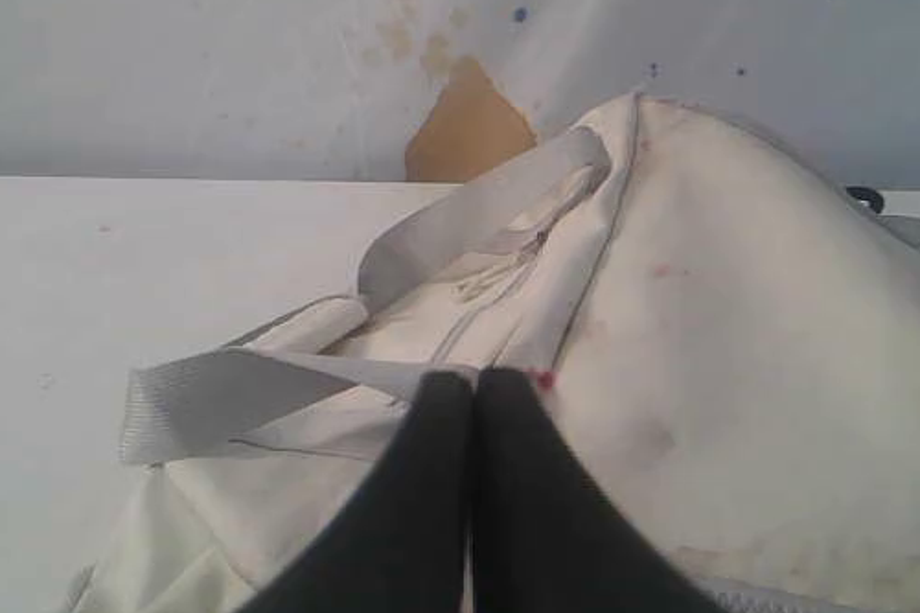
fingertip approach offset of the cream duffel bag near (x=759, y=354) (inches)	8.6
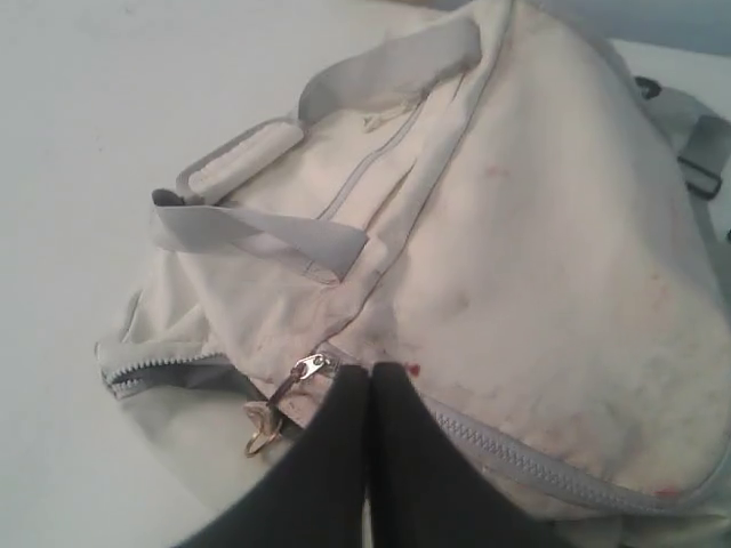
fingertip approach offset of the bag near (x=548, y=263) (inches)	9.3
